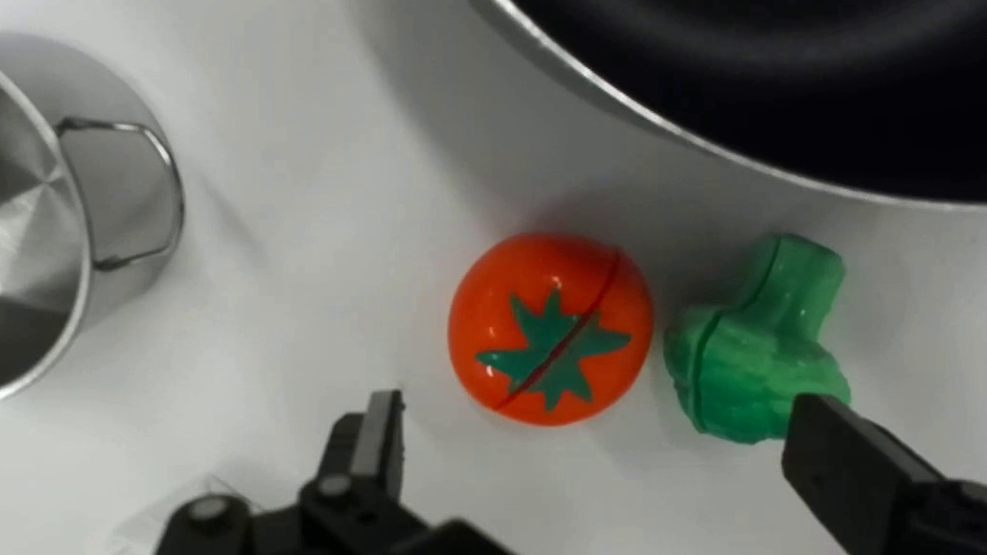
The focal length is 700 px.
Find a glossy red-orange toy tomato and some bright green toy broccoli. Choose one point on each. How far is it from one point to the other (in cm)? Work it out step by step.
Glossy red-orange toy tomato: at (551, 331), depth ≈ 18.9 cm
Bright green toy broccoli: at (756, 358), depth ≈ 18.9 cm
Gap across the image ≈ 5.5 cm
Depth gap = 18.9 - 18.9 = 0.0 cm
Distance = √(gap across the image² + depth gap²) = √(5.5² + 0.0²) = 5.5 cm
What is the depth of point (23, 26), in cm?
21.3
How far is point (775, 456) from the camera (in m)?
0.249
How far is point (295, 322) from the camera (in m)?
0.242
